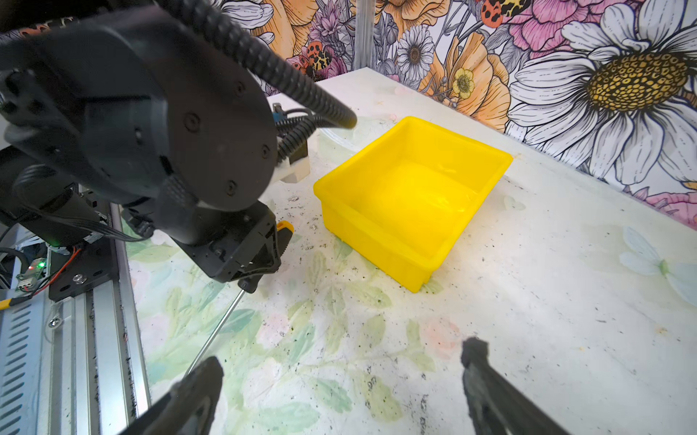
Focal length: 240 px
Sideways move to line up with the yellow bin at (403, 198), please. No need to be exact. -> It comes to 11 centimeters right.
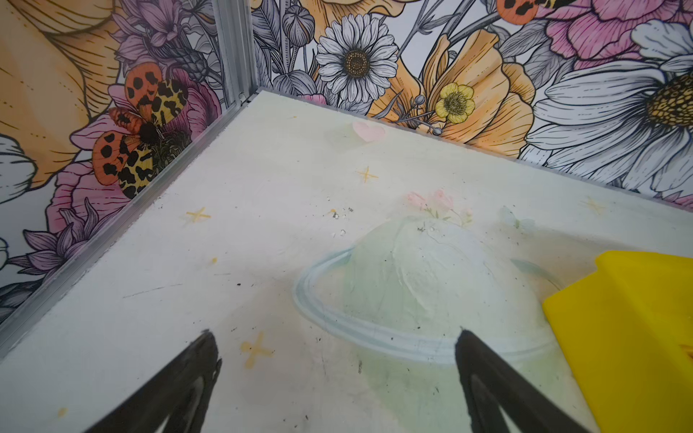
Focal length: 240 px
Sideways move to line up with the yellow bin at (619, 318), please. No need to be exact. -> It comes to 20 centimeters right.
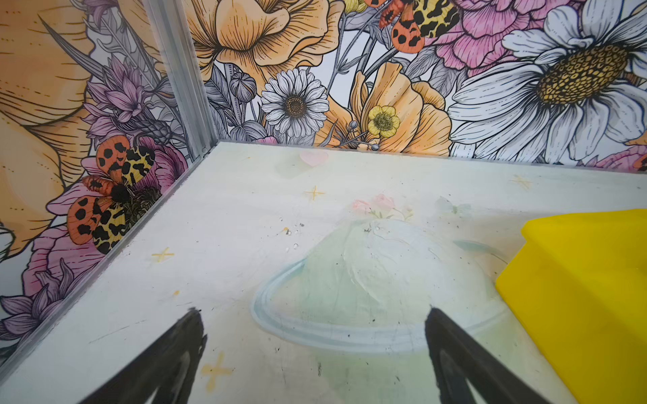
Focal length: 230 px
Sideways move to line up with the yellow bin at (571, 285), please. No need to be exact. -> It comes to 17 centimeters right.
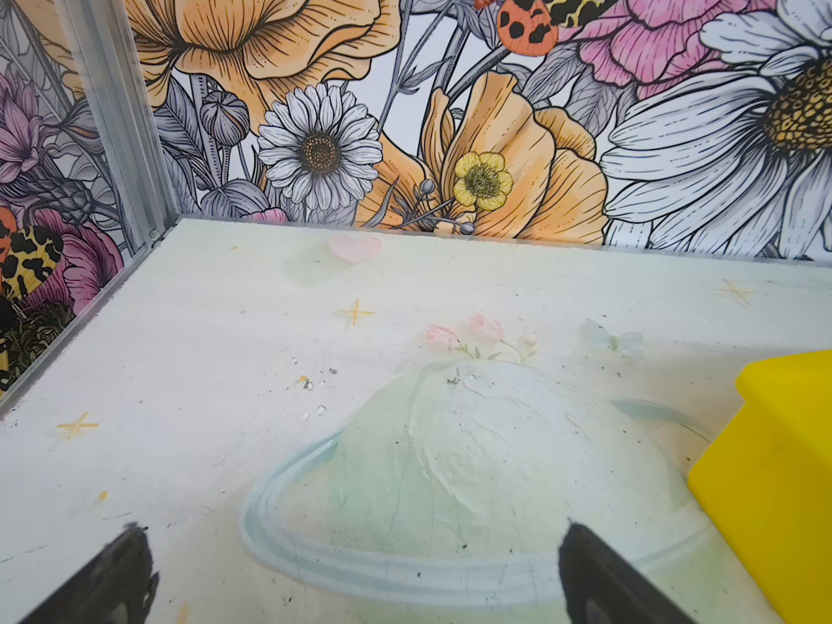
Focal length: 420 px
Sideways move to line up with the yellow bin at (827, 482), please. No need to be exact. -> It comes to 17 centimeters right.
